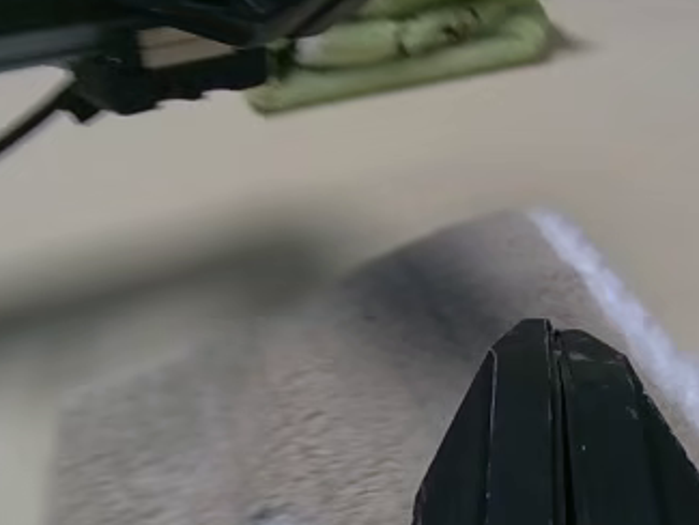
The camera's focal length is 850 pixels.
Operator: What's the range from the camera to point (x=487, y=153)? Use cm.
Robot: About 37.7 cm.
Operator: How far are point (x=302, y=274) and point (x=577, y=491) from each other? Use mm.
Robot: About 236 mm.
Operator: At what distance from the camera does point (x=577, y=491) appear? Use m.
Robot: About 0.084 m.
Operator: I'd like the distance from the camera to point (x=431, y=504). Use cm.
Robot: About 9.0 cm.
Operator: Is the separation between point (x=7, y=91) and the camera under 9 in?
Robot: No.
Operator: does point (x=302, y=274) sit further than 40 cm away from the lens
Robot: No.
